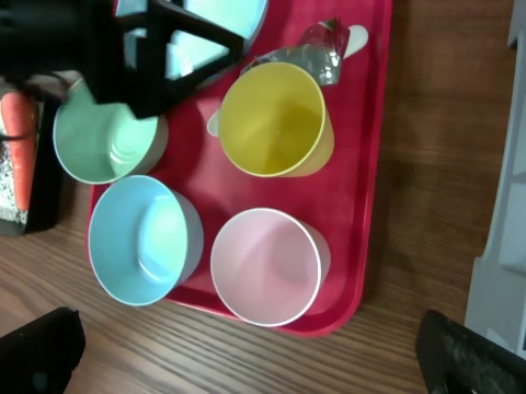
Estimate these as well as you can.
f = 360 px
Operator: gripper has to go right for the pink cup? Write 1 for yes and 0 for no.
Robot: 1
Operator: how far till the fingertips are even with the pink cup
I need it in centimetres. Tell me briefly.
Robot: 17.5cm forward.
